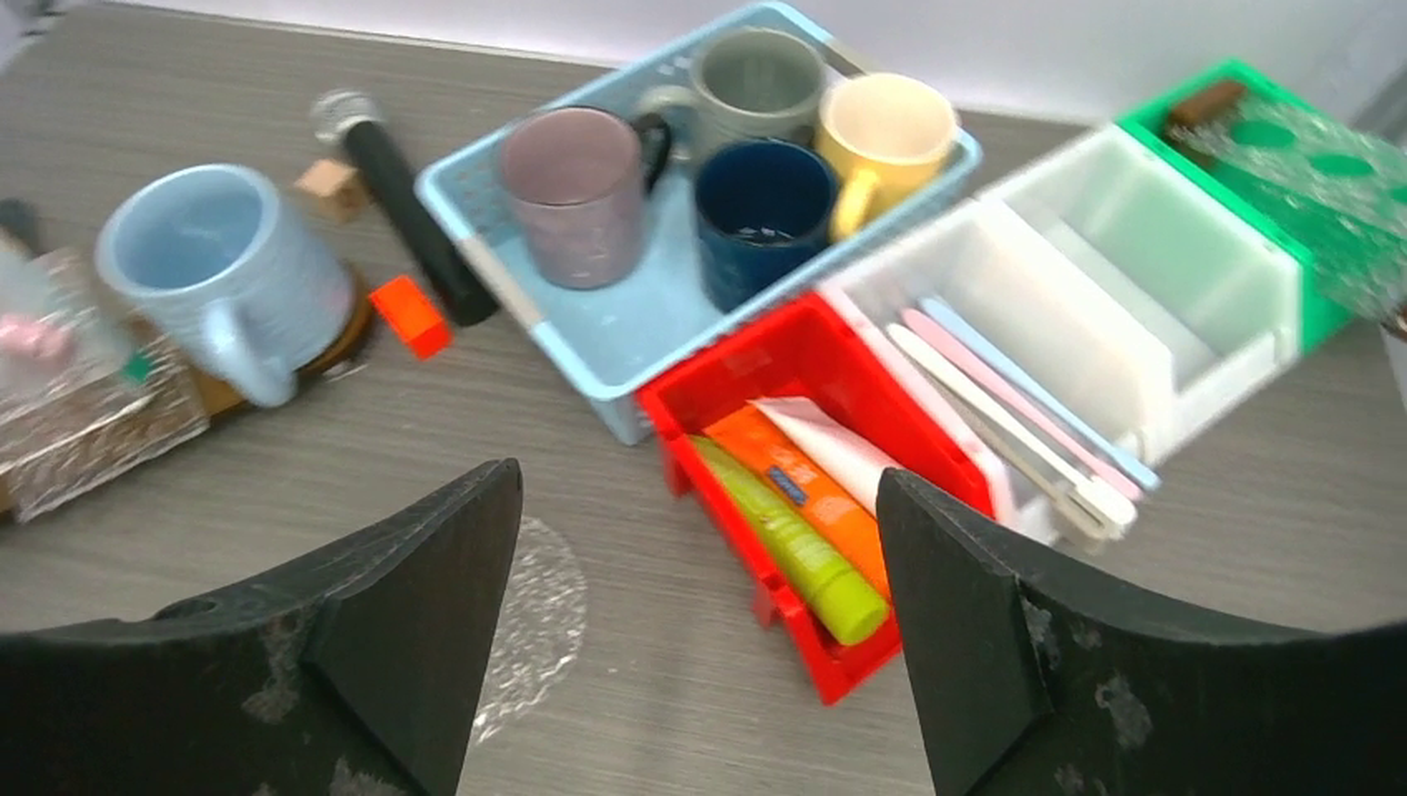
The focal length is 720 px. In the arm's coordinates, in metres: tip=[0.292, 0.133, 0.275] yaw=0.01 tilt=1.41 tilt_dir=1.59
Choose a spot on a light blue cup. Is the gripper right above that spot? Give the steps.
Light blue cup: pixel (256, 274)
Spot straight below the gripper: (721, 686)
Gap right in the image ~ -0.246 m
Gap up in the image ~ 0.189 m
Image right, in the arm's axes = (cos(yaw), sin(yaw)) = (cos(0.01), sin(0.01)) = (1.000, 0.010)
Image up, in the arm's axes = (-sin(yaw), cos(yaw)) = (-0.010, 1.000)
Move = gap right * image right + gap up * image up = -0.246 * (1.000, 0.010) + 0.189 * (-0.010, 1.000) = (-0.248, 0.187) m
New position = tip + move = (0.292, 0.133) + (-0.248, 0.187) = (0.044, 0.320) m
Length of the move = sqrt((-0.248)**2 + 0.187**2) = 0.311 m
Lined up (within 0.02 m)? 0.311 >= 0.02, so no
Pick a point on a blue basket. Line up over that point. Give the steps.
Blue basket: pixel (623, 330)
Spot straight below the gripper: (721, 686)
Gap right in the image ~ -0.065 m
Gap up in the image ~ 0.223 m
Image right, in the arm's axes = (cos(yaw), sin(yaw)) = (cos(0.01), sin(0.01)) = (1.000, 0.010)
Image up, in the arm's axes = (-sin(yaw), cos(yaw)) = (-0.010, 1.000)
Move = gap right * image right + gap up * image up = -0.065 * (1.000, 0.010) + 0.223 * (-0.010, 1.000) = (-0.067, 0.222) m
New position = tip + move = (0.292, 0.133) + (-0.067, 0.222) = (0.225, 0.355) m
Length of the move = sqrt((-0.067)**2 + 0.222**2) = 0.232 m
Lined up to begin with (within 0.02 m)? 0.232 >= 0.02, so no
